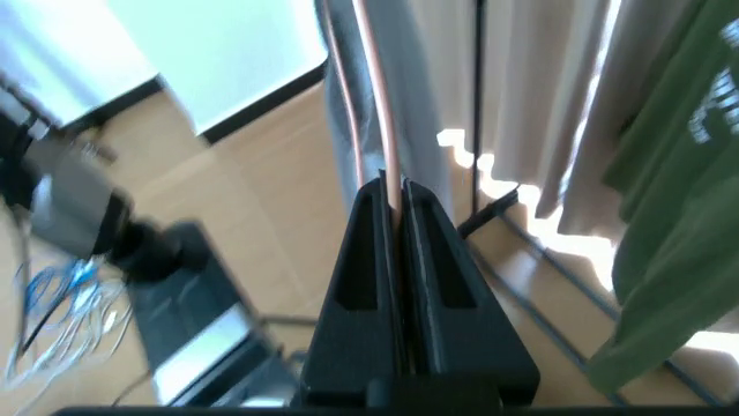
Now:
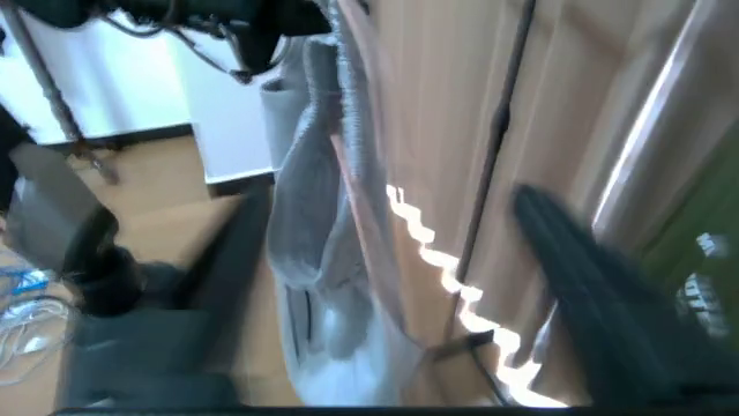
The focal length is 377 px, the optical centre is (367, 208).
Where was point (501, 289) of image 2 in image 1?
[517, 146]
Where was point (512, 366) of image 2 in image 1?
[538, 217]
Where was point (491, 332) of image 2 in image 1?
[514, 193]
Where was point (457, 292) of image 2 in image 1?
[473, 166]
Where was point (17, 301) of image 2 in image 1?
[79, 291]
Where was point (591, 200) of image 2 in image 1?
[594, 27]
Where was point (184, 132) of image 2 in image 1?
[152, 89]
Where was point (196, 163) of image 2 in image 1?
[178, 118]
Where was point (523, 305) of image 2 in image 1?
[543, 155]
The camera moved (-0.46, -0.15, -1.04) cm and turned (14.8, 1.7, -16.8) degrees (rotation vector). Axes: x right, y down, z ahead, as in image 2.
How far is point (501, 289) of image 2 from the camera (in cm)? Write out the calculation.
Same point in image 1: (517, 146)
Lens distortion: small
With the camera's turn undone = (517, 146) rotated by (-14.8, -1.7, 16.8) degrees = (502, 287)
Parallax in y = 287 − 289 = -2 px, too small to triangulate
Estimated depth ≈ 111.2 cm
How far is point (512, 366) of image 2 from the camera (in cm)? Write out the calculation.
Same point in image 1: (538, 217)
Lens distortion: small
With the camera's turn undone = (538, 217) rotated by (-14.8, -1.7, 16.8) degrees = (509, 366)
Parallax in x = 509 − 512 = -3 px, too small to triangulate
Estimated depth ≈ 113.5 cm
